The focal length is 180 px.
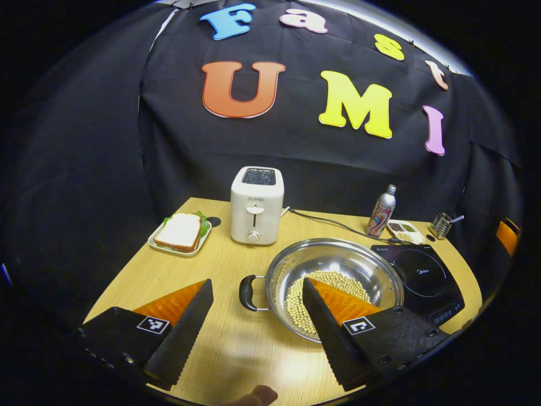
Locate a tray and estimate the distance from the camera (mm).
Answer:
[204, 238], 409 mm

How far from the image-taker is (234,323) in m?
0.227

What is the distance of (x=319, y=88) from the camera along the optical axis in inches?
20.82

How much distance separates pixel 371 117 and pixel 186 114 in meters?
0.725

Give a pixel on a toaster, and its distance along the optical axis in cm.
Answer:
(256, 204), 37.6 cm

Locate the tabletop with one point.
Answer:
(151, 276)

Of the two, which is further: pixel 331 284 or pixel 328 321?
pixel 331 284

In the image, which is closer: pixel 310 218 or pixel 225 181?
pixel 310 218

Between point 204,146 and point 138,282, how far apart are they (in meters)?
0.541

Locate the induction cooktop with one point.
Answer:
(422, 279)

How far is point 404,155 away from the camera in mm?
636

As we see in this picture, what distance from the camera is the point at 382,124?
1.935 feet

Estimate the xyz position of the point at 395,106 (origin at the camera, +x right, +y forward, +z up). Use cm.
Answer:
(57.0, 55.1, 49.8)

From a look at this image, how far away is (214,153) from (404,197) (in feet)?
2.890

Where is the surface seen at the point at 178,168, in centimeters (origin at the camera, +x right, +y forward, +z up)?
(-35.7, 62.5, 15.6)

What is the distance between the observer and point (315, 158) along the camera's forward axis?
654 mm

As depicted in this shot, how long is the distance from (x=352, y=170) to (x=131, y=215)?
897 mm

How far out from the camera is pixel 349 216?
0.610 meters

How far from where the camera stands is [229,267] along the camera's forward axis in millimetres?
348

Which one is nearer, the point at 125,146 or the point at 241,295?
the point at 241,295

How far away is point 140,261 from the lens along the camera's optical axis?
301 mm
